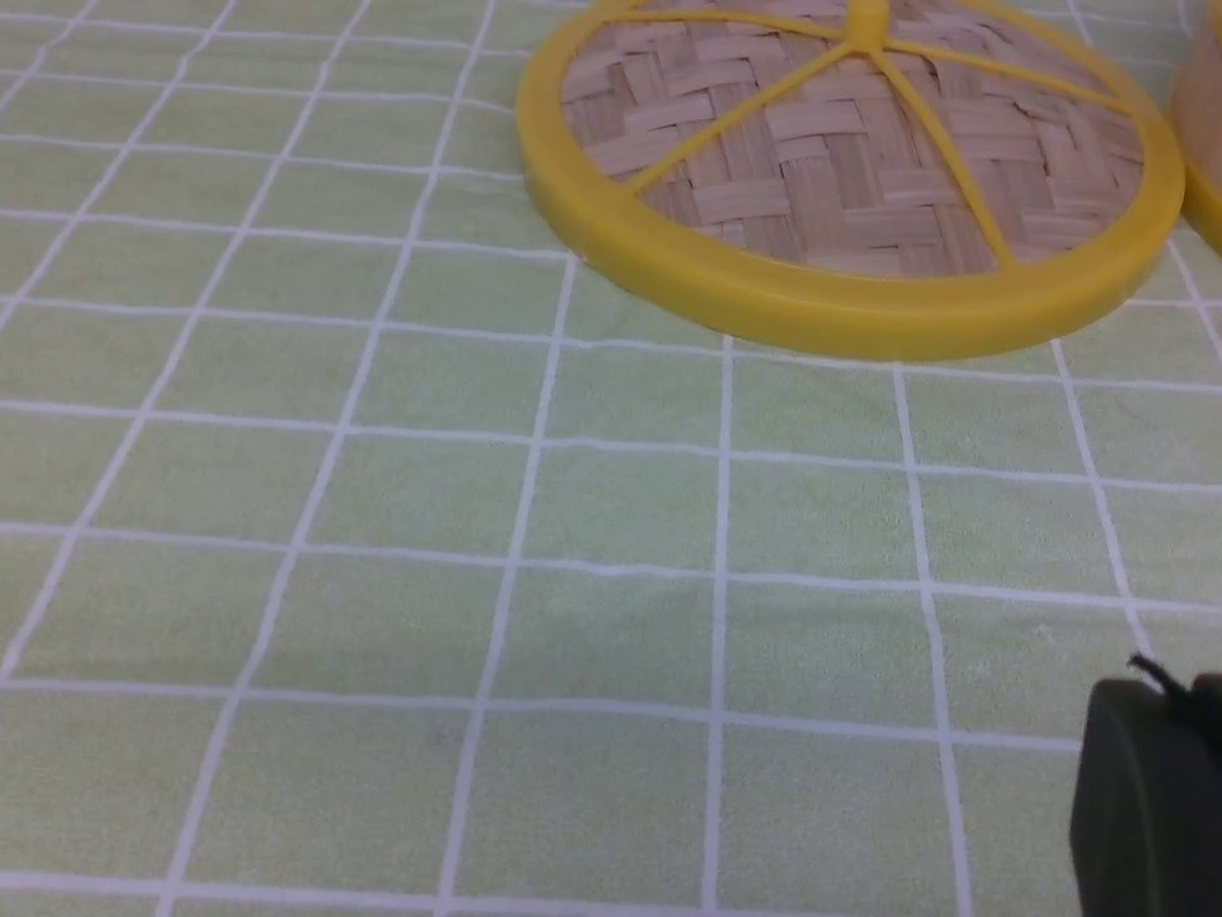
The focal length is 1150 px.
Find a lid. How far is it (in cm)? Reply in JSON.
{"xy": [890, 142], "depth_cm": 35.3}
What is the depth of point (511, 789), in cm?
22.0
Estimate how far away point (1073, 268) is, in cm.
33.2
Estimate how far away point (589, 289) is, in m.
0.332
